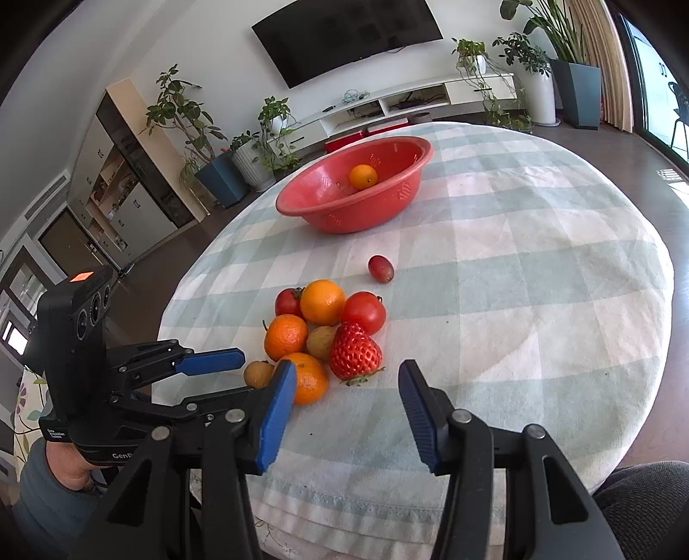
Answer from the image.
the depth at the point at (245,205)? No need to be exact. 2.3 m
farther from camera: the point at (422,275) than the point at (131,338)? No
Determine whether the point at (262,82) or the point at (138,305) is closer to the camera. The point at (262,82)
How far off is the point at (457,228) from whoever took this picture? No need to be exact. 0.2 m
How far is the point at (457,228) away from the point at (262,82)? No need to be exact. 2.5 m
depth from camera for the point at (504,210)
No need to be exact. 0.2 m
